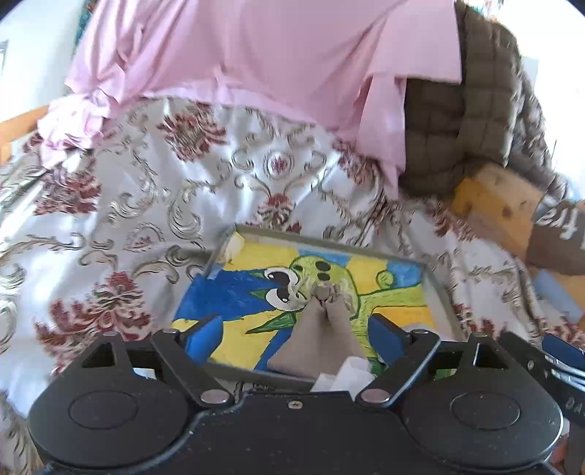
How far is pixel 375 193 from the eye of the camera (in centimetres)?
58.3

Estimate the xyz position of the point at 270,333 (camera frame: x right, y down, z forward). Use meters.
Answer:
(-0.030, 0.099, 0.321)

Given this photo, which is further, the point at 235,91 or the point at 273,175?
the point at 235,91

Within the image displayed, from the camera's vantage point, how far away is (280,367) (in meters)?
0.26

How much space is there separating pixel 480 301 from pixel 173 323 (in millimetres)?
460

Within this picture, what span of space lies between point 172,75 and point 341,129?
1.815 ft

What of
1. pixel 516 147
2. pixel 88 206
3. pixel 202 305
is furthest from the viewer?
pixel 516 147

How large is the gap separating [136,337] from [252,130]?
18.42 inches

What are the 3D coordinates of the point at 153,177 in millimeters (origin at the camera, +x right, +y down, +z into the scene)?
(-246, -128, 415)

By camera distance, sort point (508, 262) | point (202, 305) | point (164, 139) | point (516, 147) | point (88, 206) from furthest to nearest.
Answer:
point (516, 147)
point (164, 139)
point (508, 262)
point (88, 206)
point (202, 305)

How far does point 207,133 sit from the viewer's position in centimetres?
50.4

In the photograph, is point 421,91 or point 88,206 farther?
point 421,91

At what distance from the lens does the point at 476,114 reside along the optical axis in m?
0.48

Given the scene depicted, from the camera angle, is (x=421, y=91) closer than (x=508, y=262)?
No

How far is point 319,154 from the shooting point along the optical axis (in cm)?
54.2

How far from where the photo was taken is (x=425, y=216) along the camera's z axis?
586 mm

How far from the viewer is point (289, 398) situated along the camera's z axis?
61mm

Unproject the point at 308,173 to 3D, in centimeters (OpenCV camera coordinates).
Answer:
(2.5, -15.2, 51.5)

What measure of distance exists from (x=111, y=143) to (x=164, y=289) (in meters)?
0.35

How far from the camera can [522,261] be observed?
41.1 cm

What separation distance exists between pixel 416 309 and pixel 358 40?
872mm

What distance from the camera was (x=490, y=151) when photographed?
1.519 feet

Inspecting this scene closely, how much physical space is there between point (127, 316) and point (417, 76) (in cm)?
78.9
